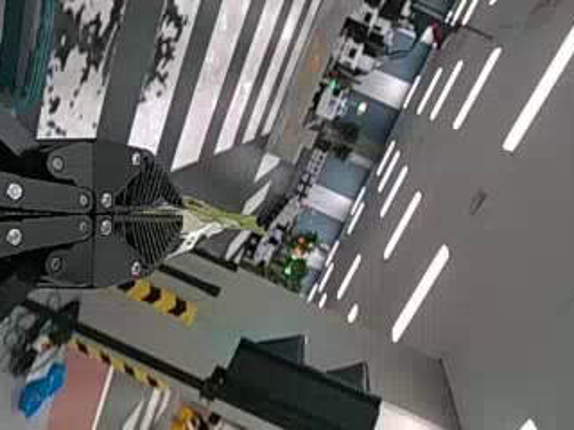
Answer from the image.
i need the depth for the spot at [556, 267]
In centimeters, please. The camera is 225.8 cm from the spot at [556, 267].
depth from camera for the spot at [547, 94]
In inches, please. Estimated at 132.1 in.
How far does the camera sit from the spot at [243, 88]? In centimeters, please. It's roughly 408.0 cm from the lens.
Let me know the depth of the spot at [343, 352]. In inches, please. It's 109.4 in away.
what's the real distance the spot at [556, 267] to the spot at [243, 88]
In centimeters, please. Around 322.0 cm, point to point.
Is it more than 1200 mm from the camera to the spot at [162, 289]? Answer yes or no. yes
